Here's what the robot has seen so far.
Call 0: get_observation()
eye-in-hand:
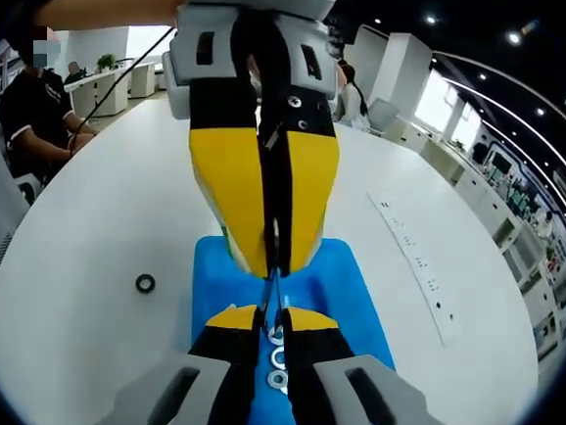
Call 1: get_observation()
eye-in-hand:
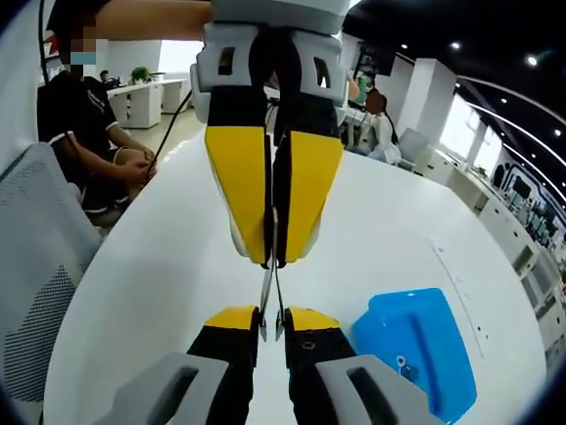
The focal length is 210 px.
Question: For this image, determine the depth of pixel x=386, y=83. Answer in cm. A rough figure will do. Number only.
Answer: 332

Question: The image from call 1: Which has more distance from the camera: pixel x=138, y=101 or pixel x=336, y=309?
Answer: pixel x=138, y=101

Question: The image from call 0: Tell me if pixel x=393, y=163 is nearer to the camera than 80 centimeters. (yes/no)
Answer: Yes

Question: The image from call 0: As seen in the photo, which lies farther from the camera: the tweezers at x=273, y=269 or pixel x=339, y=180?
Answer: pixel x=339, y=180

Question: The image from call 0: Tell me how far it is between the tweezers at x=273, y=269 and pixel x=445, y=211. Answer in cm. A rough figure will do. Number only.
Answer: 56

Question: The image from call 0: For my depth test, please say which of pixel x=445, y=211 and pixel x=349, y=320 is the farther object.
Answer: pixel x=445, y=211

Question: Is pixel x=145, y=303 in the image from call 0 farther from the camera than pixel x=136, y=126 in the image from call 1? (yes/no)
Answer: No

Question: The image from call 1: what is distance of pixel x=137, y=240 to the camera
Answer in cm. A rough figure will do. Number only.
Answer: 21

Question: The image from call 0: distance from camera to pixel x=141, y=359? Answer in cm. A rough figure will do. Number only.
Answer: 10

